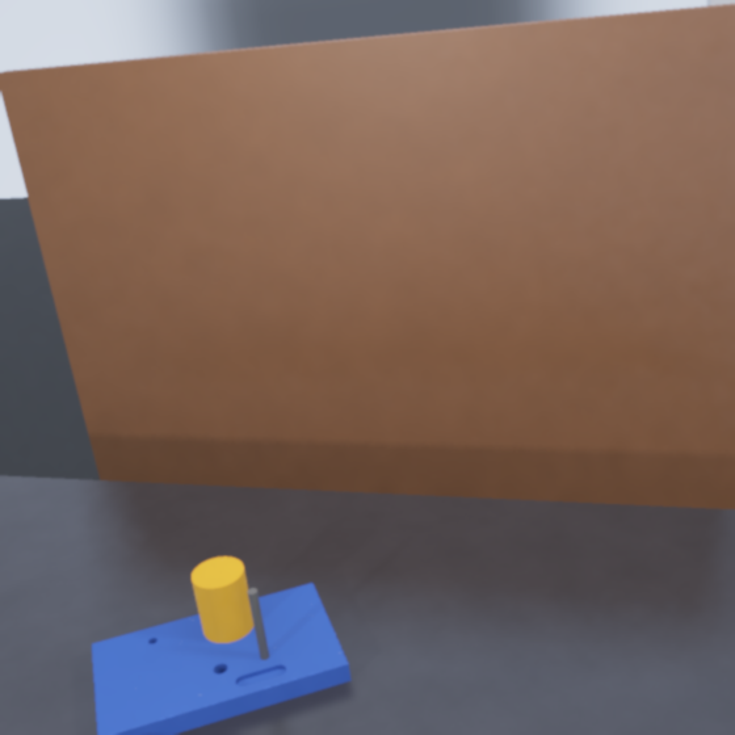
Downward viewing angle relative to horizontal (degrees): 24
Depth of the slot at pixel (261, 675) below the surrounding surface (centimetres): 0.3
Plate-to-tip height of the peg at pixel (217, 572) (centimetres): 4.7
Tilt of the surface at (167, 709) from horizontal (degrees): 1
